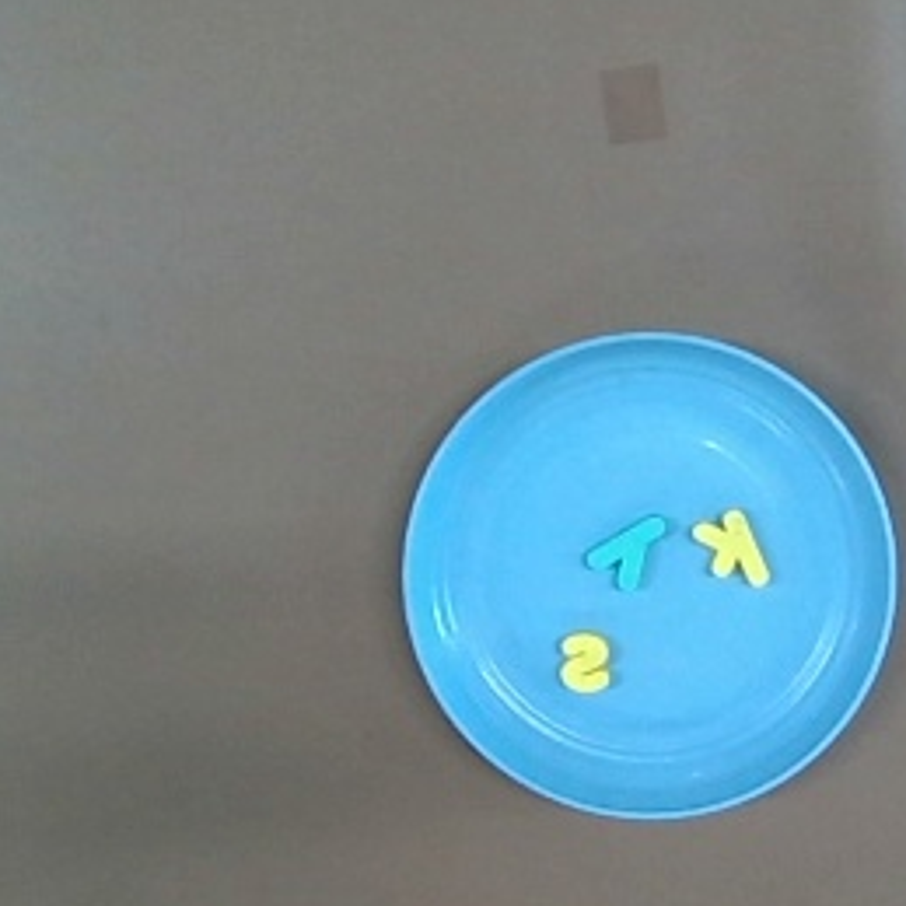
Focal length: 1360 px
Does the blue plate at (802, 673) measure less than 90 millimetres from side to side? nope
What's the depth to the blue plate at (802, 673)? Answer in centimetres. 56.1 centimetres
